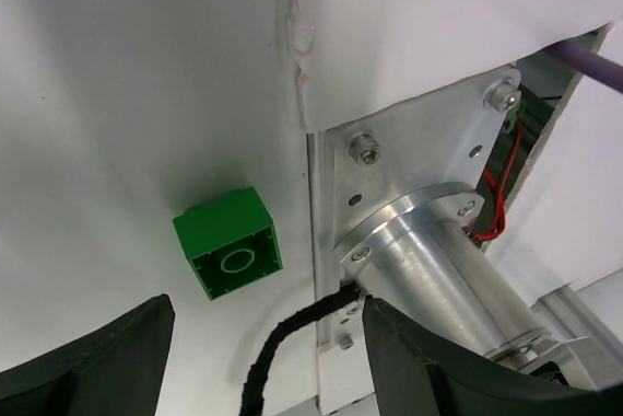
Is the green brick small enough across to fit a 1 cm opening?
No
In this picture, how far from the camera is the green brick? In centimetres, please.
14.4 cm
